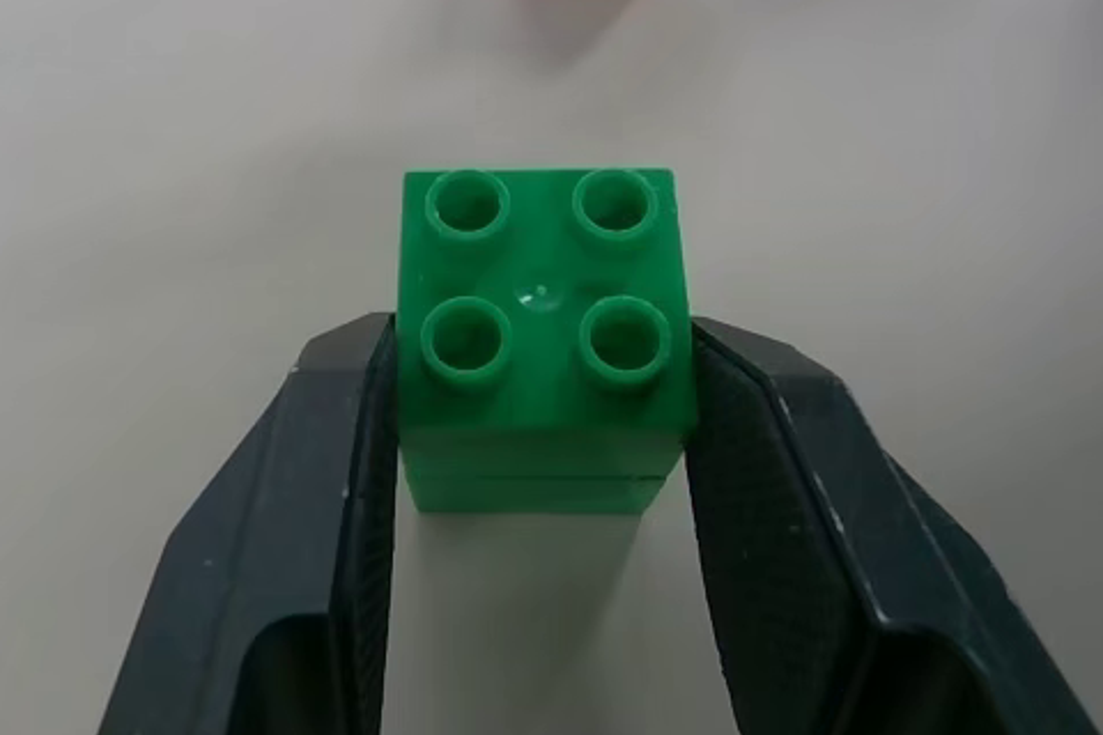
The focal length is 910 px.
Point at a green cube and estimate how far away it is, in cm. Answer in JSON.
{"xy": [545, 311], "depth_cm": 9.4}
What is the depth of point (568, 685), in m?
0.106
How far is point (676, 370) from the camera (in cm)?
9.0
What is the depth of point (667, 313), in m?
0.092
